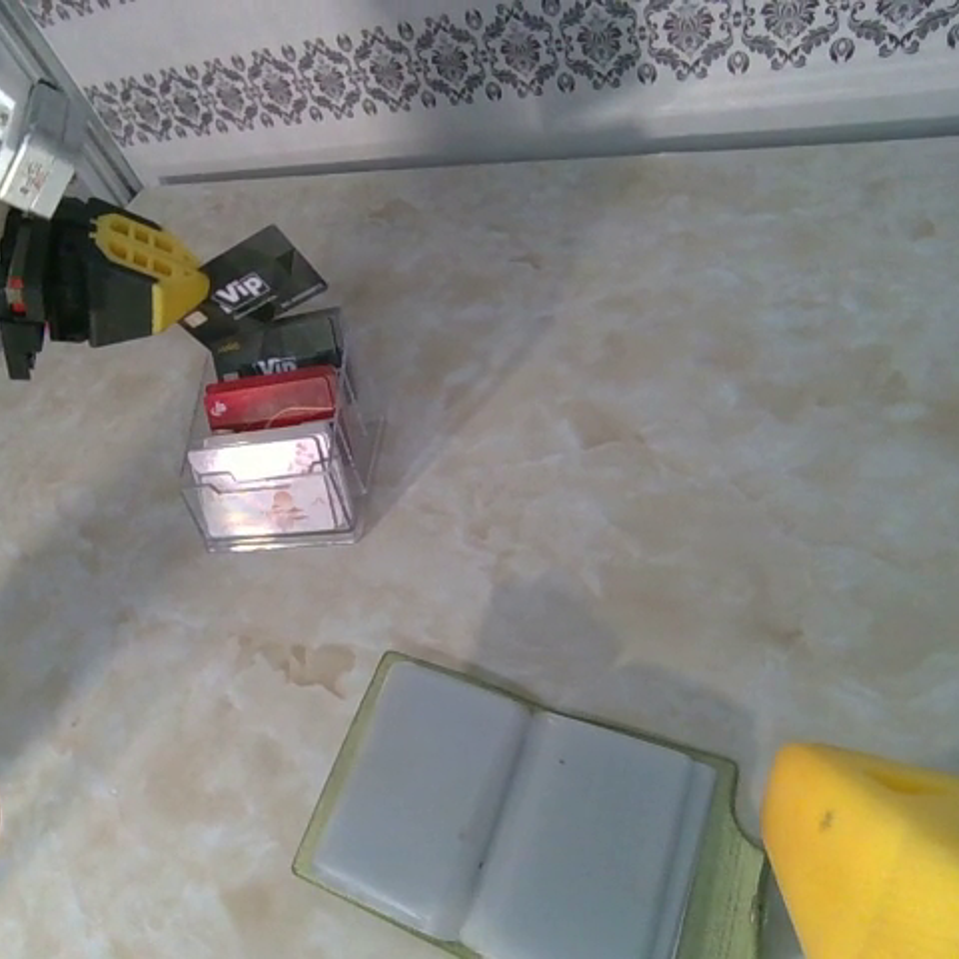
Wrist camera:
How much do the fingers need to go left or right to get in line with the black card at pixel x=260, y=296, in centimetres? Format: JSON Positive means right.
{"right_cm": -6.4}
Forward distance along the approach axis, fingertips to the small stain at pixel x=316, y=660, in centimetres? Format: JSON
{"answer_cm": 26.4}
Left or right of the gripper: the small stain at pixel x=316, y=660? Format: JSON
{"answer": "left"}
